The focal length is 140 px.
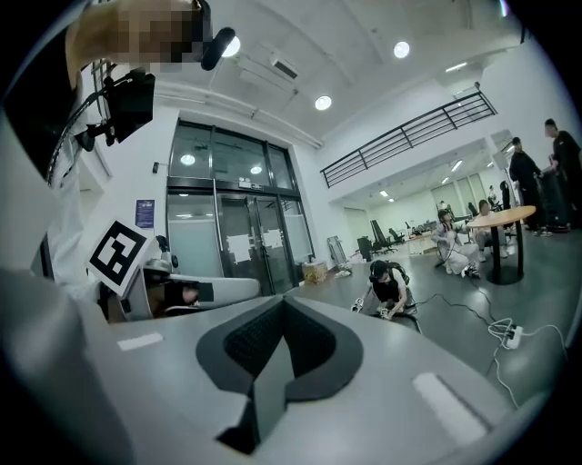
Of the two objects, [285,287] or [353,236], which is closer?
[285,287]

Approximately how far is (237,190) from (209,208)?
29.37 inches

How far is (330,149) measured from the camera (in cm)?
470.8

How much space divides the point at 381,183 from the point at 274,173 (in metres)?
3.403

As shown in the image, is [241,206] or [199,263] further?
[241,206]

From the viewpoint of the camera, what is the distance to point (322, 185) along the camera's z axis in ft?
15.908

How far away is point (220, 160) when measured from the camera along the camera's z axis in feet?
9.646

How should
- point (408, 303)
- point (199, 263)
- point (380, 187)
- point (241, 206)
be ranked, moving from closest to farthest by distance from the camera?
1. point (408, 303)
2. point (199, 263)
3. point (241, 206)
4. point (380, 187)

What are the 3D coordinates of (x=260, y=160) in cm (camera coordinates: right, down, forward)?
(-82.0, -206.0, 379.5)

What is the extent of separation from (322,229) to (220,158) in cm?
345.1

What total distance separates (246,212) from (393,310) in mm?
3028

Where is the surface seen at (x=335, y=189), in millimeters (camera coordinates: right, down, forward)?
(1667, -1439, 4662)

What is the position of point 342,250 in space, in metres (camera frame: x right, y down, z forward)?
(1.816, 0.691, 4.423)

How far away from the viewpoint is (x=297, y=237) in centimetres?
390.4

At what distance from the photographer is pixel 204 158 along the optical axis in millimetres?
2655

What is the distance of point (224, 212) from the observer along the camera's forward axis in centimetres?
267.5

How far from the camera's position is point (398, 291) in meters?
1.219

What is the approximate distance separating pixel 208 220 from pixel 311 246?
9.471 feet

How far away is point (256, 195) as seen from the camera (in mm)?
3283

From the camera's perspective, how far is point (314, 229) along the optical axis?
13.269 ft

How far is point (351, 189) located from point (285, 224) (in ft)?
8.371

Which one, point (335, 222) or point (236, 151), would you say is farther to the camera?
point (335, 222)

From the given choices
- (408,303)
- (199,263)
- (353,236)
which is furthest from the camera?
(353,236)
